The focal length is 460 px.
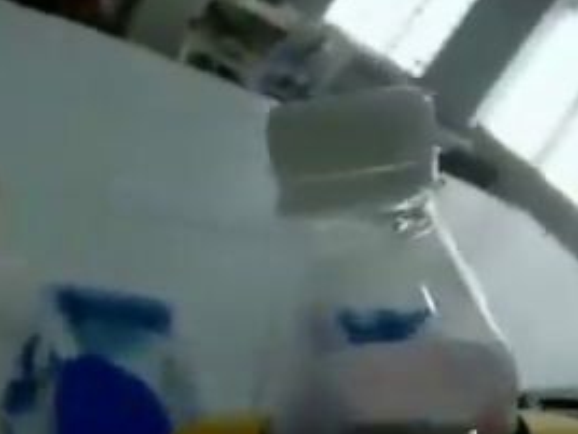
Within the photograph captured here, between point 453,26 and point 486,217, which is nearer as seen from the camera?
point 486,217

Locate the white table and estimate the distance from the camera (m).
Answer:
[115,147], 0.550 m

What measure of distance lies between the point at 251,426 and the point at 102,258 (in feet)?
1.063

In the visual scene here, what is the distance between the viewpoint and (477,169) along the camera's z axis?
257.9 centimetres

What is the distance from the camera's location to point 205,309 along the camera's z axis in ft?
1.324

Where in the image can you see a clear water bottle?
(384, 365)

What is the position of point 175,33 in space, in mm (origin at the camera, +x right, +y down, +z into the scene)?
(-824, -1233, 2918)

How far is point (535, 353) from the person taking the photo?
0.665 meters

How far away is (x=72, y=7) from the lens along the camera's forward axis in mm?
2188

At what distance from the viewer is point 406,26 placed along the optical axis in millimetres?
3449

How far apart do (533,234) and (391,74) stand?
130.6 centimetres

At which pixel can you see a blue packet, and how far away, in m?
(93, 407), 0.248 m

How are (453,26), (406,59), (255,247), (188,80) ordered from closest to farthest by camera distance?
1. (255,247)
2. (188,80)
3. (453,26)
4. (406,59)

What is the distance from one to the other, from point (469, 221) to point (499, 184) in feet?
5.178

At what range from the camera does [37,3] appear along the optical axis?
203.1cm

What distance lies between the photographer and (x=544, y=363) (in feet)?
2.120

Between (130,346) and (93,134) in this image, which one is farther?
(93,134)

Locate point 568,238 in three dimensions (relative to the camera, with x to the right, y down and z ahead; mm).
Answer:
(1491, 117, 2137)

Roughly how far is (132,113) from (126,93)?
0.228ft

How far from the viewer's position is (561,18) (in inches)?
91.31
